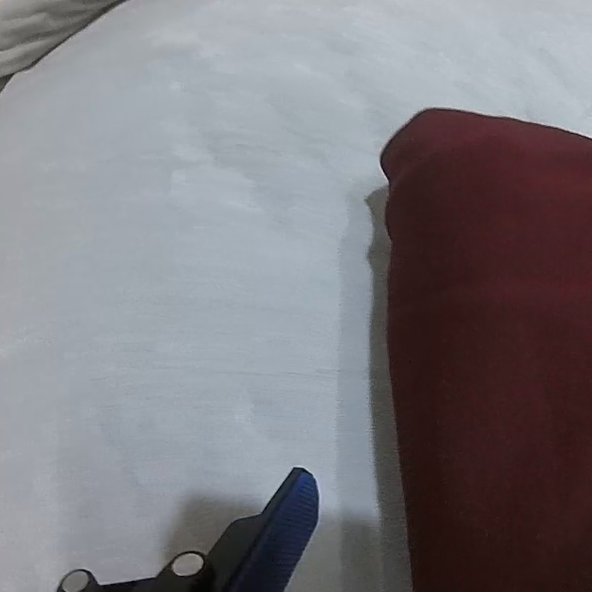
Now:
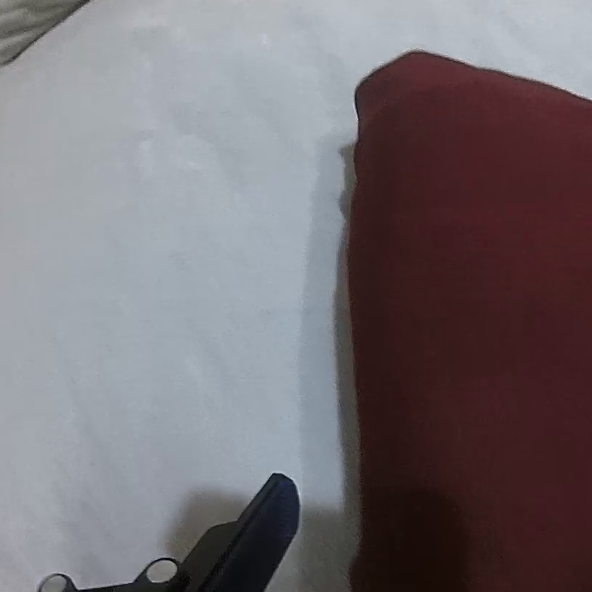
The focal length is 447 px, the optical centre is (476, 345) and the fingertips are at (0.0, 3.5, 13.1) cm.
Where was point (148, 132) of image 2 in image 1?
[179, 159]
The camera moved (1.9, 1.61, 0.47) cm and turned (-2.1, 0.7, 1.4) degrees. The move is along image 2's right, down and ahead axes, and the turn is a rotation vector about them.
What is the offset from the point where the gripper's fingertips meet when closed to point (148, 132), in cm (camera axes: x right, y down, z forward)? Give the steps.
Match in image 1: (179, 159)
Lens distortion: too large to triangulate
Depth ≈ 19.5 cm
Right of the camera ≈ -20.2 cm
Down from the camera ≈ -13.1 cm
From the fingertips = (right, down, depth) - fingertips = (-20.2, -13.1, 19.5) - (0.0, 3.5, 13.1) = (-20.2, -16.6, 6.4) cm
Would the fingertips close on that exact spot? no
